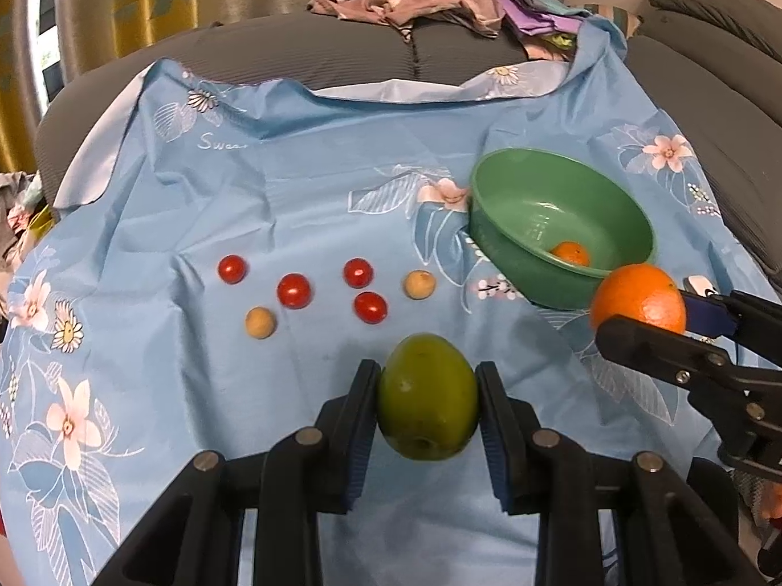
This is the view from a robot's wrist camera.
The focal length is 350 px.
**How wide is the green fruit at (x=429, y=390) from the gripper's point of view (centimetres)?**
2.9cm.

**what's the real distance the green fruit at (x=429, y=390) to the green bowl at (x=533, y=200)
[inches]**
14.7in.

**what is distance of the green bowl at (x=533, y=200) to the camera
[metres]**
0.419m.

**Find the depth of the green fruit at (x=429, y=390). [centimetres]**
9.6cm.

